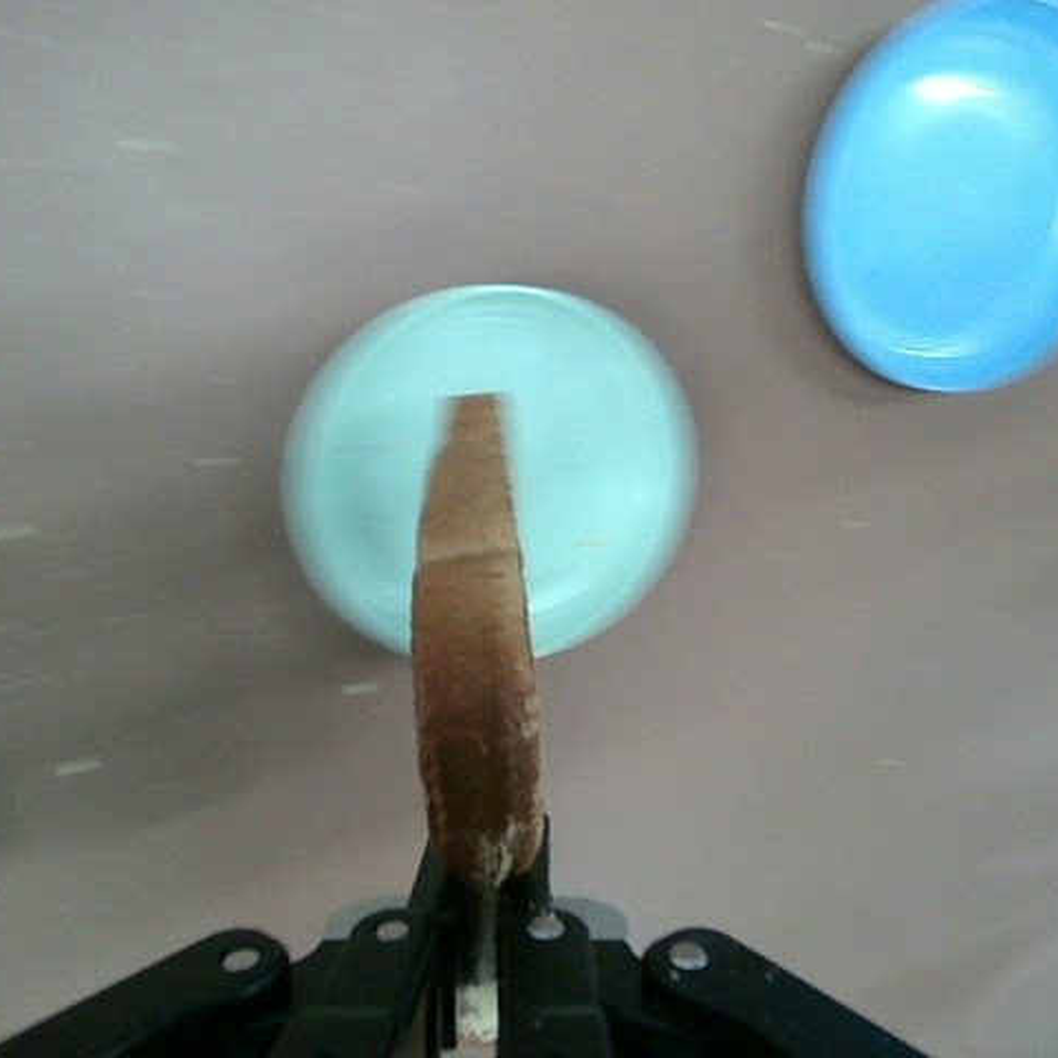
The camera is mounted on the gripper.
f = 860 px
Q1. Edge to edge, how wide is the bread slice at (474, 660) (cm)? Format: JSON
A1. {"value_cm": 1.8}

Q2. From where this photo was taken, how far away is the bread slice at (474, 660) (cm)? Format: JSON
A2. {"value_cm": 12.5}

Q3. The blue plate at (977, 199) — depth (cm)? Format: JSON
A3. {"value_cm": 46.8}

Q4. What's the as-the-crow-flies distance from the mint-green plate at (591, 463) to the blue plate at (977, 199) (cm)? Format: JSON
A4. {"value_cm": 26.0}

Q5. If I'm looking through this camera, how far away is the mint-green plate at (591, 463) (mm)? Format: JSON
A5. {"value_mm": 464}

